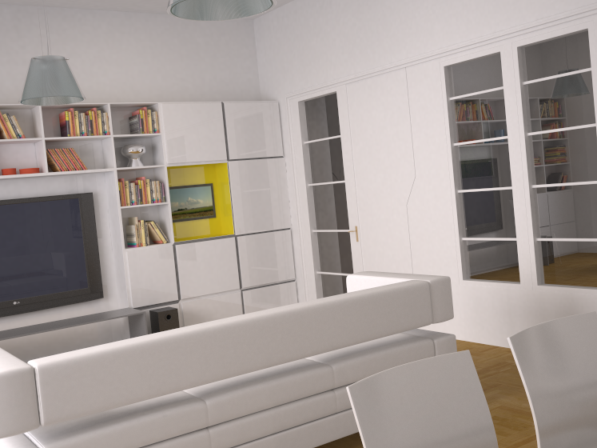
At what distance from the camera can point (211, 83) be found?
8071mm

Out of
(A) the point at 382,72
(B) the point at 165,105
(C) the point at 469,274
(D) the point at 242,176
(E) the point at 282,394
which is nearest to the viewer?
(E) the point at 282,394

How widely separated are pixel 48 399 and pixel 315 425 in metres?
1.39

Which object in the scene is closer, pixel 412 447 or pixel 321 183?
pixel 412 447

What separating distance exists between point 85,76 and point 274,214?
252 centimetres

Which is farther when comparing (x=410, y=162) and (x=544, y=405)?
(x=410, y=162)

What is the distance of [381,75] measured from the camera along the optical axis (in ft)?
21.9

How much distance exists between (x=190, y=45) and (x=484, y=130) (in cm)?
368

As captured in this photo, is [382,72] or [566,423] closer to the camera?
[566,423]

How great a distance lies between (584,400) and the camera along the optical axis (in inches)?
94.6

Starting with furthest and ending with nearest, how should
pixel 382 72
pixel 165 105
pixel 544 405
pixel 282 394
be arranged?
pixel 165 105, pixel 382 72, pixel 282 394, pixel 544 405

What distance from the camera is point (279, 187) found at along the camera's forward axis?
8.11 m

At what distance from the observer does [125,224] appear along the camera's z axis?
7.38 m

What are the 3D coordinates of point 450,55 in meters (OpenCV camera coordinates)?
(1.28, -1.42, 5.96)

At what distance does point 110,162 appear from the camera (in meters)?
7.11

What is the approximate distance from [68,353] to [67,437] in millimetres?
347

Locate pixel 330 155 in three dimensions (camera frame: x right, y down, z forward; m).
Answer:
(0.40, -0.85, 8.82)

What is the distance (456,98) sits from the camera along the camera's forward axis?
19.7 ft

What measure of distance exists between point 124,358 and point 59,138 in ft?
13.7

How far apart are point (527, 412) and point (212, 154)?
4.48 metres

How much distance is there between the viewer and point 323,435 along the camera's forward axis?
3.71m

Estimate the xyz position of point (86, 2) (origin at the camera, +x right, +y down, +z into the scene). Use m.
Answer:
(-2.11, -2.21, 6.99)

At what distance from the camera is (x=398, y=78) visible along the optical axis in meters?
6.50
